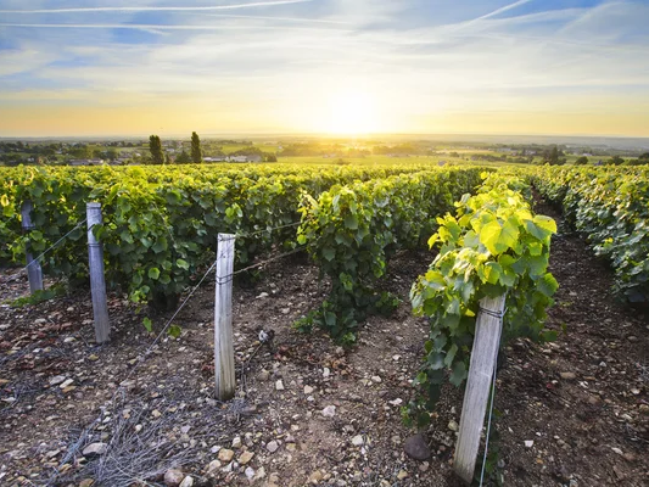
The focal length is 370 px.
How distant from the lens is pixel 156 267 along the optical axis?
4699 mm

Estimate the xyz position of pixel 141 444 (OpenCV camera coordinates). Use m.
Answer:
(-1.49, 1.65, 3.08)

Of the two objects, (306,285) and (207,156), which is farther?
(207,156)

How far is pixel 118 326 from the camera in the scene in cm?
503

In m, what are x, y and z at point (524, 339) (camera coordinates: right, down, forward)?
(2.63, 1.26, 4.77)

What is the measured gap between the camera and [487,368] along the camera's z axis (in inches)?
98.4

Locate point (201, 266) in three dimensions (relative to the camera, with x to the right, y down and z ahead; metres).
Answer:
(-2.29, 0.42, 6.98)

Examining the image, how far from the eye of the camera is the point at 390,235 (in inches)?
228

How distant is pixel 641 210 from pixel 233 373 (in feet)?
24.9

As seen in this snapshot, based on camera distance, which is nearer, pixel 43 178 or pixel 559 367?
pixel 559 367

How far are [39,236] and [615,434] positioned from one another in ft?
22.7

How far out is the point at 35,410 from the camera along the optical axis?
3503 mm

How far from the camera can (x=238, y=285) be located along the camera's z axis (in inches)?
250

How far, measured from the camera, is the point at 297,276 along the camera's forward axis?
6.89 meters

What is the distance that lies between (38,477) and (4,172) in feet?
47.8

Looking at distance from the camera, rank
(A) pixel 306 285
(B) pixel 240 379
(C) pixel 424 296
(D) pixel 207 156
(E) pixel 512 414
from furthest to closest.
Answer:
(D) pixel 207 156 → (A) pixel 306 285 → (B) pixel 240 379 → (E) pixel 512 414 → (C) pixel 424 296

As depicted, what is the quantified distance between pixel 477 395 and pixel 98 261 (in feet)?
14.2

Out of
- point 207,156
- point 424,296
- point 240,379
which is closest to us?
point 424,296

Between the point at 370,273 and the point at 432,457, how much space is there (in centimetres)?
267

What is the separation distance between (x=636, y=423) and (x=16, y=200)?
7669 millimetres

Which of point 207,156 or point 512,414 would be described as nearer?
point 512,414

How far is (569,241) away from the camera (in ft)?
33.5

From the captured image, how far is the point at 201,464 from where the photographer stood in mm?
2918
